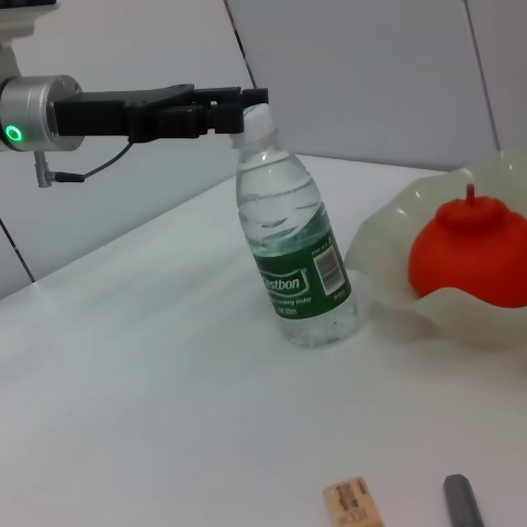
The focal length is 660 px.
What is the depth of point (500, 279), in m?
0.427
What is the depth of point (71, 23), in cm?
84.9
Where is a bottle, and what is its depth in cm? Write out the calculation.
Location: (283, 219)
Edge pixels: (244, 113), (329, 341)
Size in the image = √((329 - 244)² + (341 - 113)²) = 243 px
True size ≈ 17.6 cm
Depth = focal length × true size / size in the image = 660 × 17.6 / 243 = 47.8 cm
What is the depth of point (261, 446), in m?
0.420
